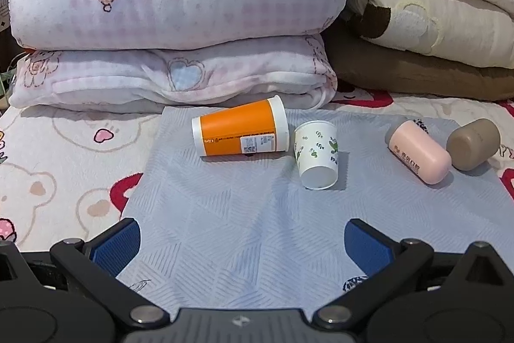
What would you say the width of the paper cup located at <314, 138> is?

0.059 m

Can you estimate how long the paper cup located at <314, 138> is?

0.096 m

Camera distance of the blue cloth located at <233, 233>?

0.377 m

